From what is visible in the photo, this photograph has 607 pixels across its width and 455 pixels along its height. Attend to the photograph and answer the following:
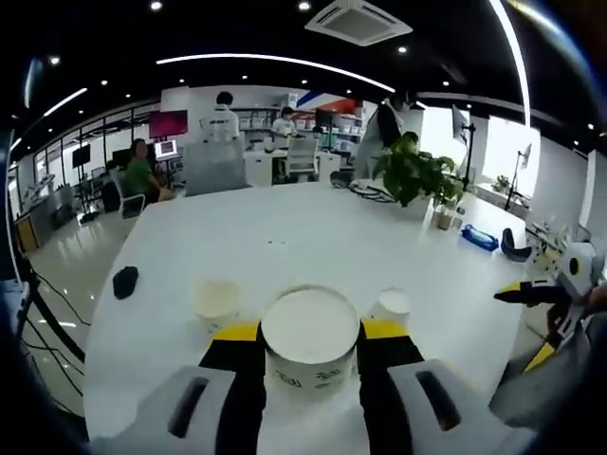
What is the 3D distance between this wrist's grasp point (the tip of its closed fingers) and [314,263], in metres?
0.344

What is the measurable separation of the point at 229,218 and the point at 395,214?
66.2cm

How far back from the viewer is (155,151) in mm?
1967

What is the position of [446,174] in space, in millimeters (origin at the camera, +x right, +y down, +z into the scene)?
(539, -204, 633)

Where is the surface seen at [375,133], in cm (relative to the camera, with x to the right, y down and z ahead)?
(53.6, -75.6, 143.0)

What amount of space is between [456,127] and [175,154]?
346.6cm

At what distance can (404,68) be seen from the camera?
3.120m

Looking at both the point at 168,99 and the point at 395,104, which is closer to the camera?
the point at 395,104

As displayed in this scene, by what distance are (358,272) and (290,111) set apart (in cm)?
447.6

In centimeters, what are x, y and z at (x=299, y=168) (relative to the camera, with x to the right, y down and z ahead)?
(-14.4, -91.3, 302.5)

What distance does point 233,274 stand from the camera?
16.09 inches

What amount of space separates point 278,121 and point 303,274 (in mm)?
4217

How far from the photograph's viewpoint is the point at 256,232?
23.26 inches

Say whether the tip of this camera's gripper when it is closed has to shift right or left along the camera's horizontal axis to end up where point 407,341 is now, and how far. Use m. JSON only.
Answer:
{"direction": "right", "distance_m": 0.047}

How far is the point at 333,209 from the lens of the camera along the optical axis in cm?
81.1

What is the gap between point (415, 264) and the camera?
472 millimetres

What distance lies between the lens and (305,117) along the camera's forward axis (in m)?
5.157

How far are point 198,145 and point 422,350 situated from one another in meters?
1.664

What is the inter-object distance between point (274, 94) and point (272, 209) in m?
5.310

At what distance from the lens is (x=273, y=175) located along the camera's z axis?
3.063 meters

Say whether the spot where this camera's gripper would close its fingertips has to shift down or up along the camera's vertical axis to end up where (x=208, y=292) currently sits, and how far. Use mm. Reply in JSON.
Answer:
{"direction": "down", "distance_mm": 41}

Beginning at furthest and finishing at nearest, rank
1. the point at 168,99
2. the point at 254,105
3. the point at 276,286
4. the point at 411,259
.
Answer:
1. the point at 254,105
2. the point at 168,99
3. the point at 411,259
4. the point at 276,286

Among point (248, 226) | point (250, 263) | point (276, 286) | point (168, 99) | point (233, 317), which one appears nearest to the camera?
point (233, 317)

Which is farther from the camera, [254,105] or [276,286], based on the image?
[254,105]

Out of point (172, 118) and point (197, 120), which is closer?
point (172, 118)

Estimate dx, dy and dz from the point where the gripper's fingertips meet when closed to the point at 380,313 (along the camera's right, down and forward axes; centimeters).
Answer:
(10.1, 6.7, 12.0)

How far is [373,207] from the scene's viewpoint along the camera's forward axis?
867 mm
